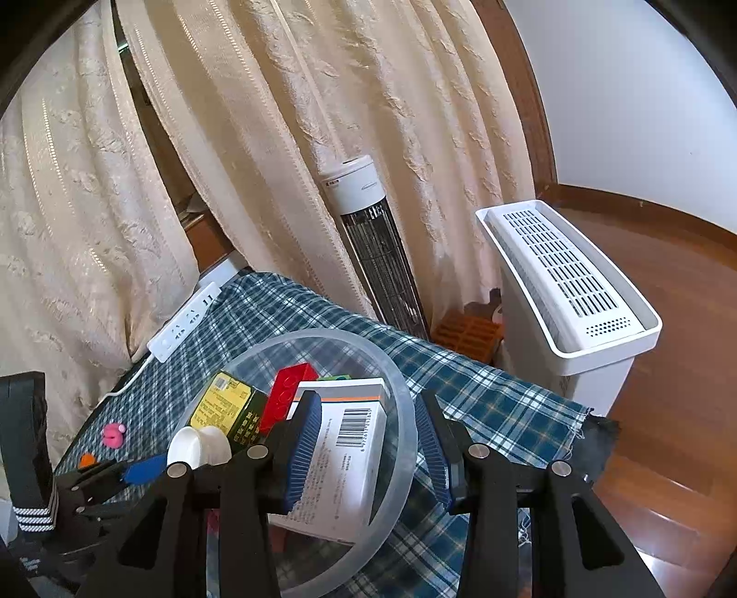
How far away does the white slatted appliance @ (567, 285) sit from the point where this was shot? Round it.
38 centimetres
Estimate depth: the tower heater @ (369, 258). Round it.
62 centimetres
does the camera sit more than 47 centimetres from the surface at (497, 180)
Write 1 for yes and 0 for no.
1
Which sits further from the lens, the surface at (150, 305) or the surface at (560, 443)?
the surface at (150, 305)
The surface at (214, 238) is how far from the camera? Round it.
54 centimetres
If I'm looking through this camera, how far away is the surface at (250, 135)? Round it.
39 centimetres
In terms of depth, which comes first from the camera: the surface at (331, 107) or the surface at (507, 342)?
the surface at (331, 107)
